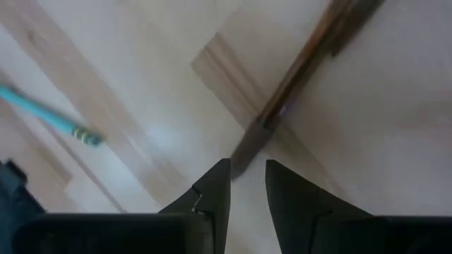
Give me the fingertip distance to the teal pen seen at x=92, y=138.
It measures 11.6 centimetres.
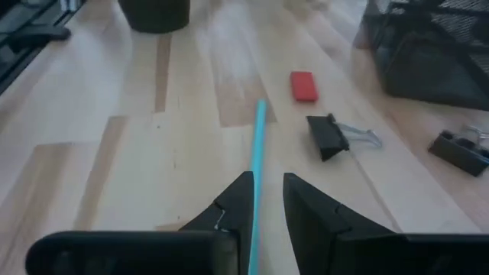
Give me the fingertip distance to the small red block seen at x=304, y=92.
It measures 13.2 centimetres.
